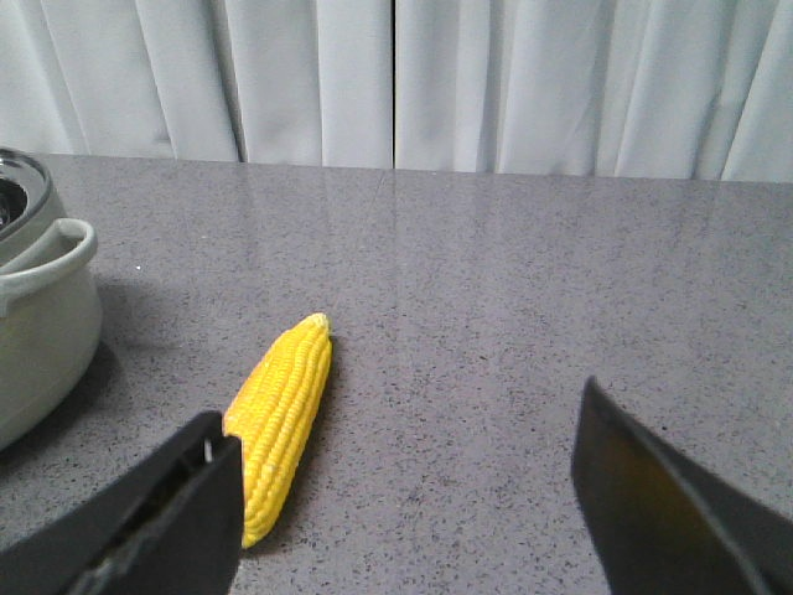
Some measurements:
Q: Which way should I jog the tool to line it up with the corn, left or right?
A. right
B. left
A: B
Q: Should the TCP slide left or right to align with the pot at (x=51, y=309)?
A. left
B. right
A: A
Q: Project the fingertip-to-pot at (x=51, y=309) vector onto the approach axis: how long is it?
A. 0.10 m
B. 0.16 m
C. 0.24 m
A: C
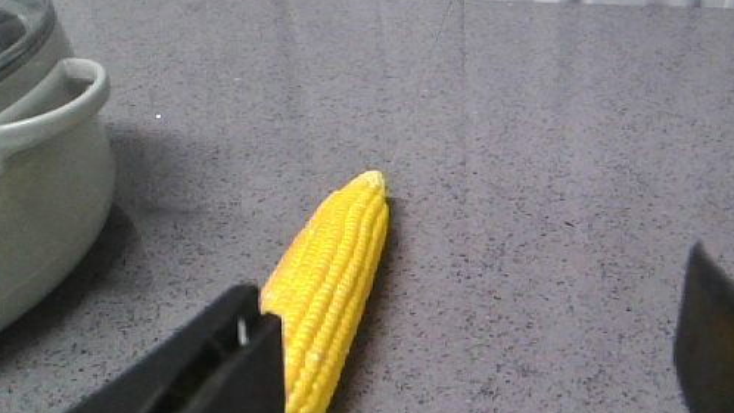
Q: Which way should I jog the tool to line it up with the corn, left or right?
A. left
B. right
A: A
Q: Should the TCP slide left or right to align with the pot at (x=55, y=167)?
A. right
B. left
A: B
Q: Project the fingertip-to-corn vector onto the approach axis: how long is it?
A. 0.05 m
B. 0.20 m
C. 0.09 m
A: B
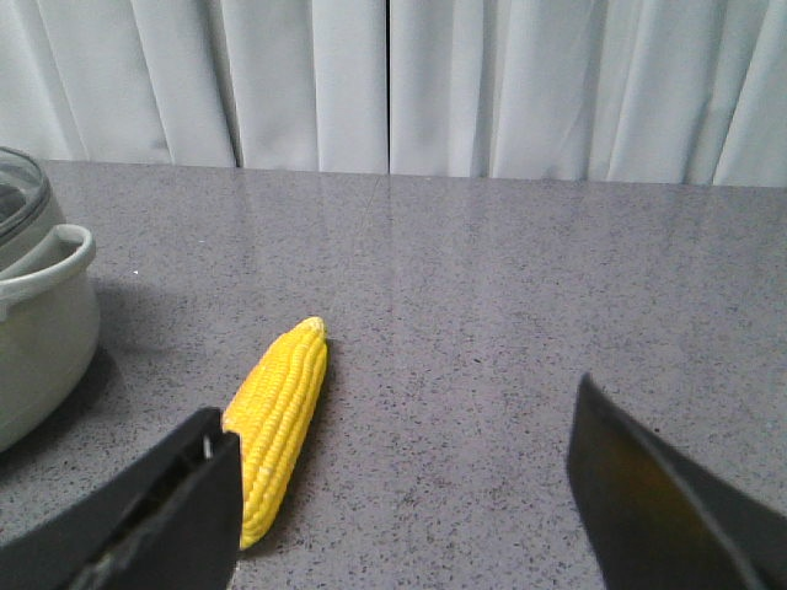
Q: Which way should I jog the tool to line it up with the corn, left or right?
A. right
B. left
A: B
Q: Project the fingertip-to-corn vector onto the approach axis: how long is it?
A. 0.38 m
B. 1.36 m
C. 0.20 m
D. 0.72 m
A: C
